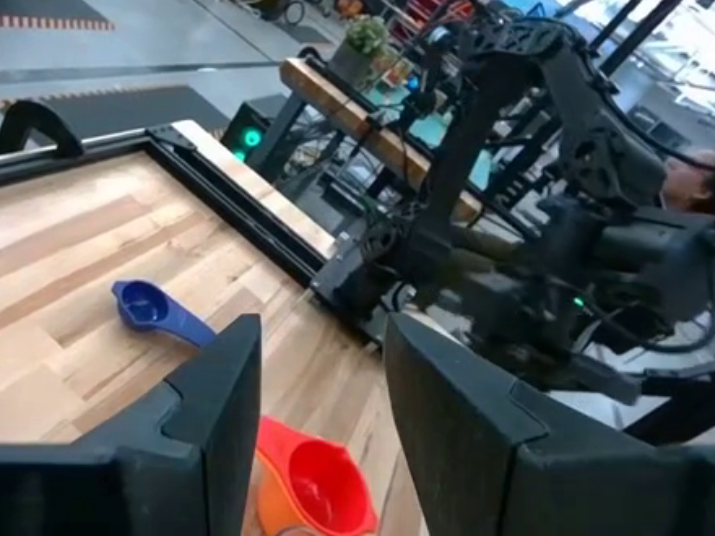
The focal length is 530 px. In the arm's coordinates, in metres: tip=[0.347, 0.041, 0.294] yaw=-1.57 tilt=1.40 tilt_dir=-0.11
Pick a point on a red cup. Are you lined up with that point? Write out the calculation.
Red cup: pixel (317, 479)
Going straight down, the gripper lands: below the picture
Error right in the picture ≈ 0.188 m
Error up in the picture ≈ 0.190 m
Picture right, in the arm's axes = (cos(yaw), sin(yaw)) = (cos(-1.57), sin(-1.57)) = (0.001, -1.000)
Picture up, in the arm's axes = (-sin(yaw), cos(yaw)) = (1.000, 0.001)
Move = error right × picture right + error up × picture up = 0.188 × (0.001, -1.000) + 0.190 × (1.000, 0.001) = (0.190, -0.188) m
Goal = tip + move = (0.347, 0.041) + (0.190, -0.188) = (0.537, -0.147) m
Distance to move = √(0.190² + (-0.188)²) = 0.267 m
Lined up (within 0.02 m)? 0.267 ≥ 0.02, so no
